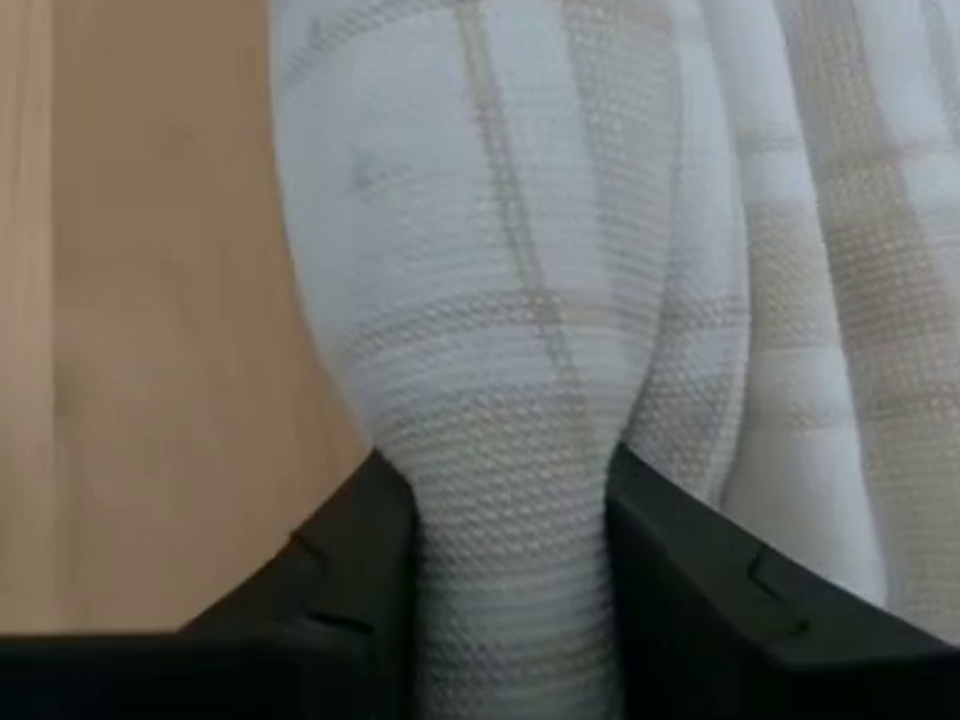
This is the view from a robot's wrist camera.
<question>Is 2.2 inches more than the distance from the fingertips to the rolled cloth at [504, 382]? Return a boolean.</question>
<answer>True</answer>
